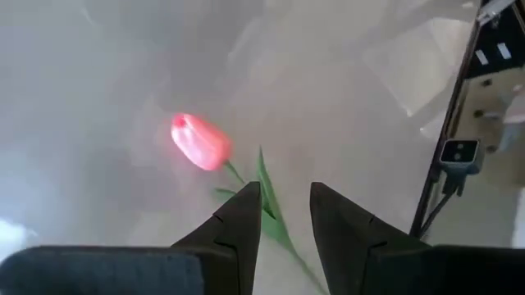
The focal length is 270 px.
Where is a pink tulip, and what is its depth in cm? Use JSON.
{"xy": [203, 142], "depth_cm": 19.6}
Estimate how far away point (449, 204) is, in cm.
43.7
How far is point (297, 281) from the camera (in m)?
0.263
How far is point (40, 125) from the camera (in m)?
0.168
